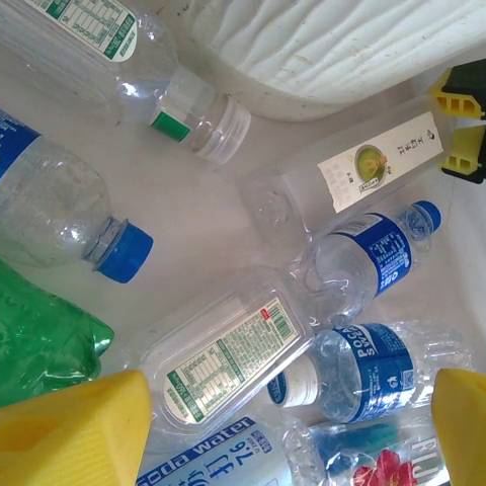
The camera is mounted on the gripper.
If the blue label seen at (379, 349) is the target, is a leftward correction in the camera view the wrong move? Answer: yes
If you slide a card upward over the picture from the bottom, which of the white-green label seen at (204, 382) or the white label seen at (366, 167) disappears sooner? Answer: the white-green label
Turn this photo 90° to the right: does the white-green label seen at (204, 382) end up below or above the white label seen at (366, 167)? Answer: above
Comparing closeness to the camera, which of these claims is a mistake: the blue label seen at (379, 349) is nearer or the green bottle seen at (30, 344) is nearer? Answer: the blue label is nearer
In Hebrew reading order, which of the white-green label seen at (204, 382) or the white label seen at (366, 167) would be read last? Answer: the white-green label
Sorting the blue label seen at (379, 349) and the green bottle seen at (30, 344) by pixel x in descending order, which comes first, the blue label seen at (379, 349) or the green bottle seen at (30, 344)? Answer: the blue label
